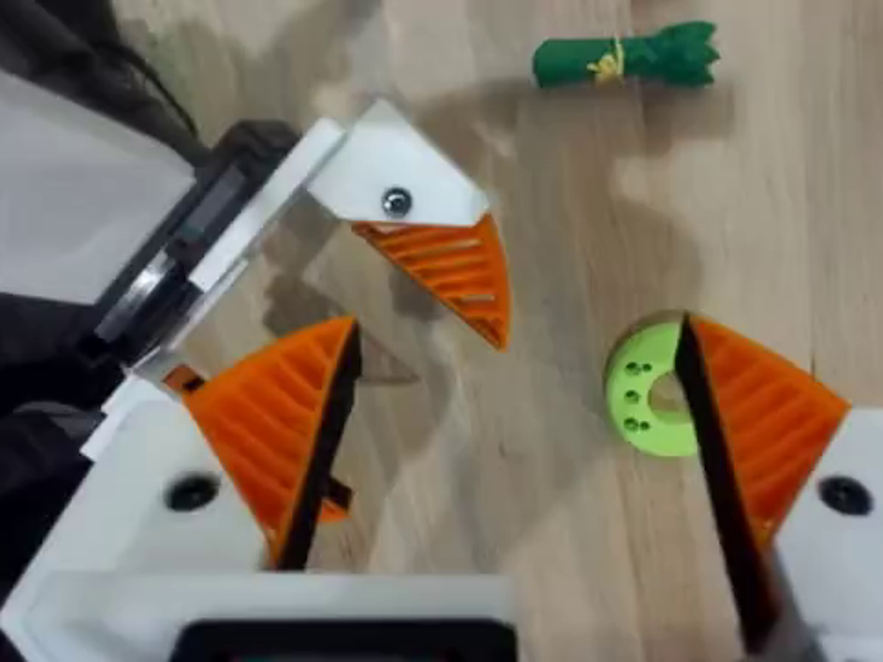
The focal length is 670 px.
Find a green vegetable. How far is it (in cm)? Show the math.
Pixel: (628, 56)
Opposite edges: (534, 54), (718, 54)
Size in pixels = 718 - 534 = 184 px
Actual size ≈ 9.7 cm
Distance = focal length · actual size / size in pixels = 670 · 9.7 / 184 = 35.3 cm
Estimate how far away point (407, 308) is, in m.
0.433
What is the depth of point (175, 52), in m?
0.388
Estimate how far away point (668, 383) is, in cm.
43.6
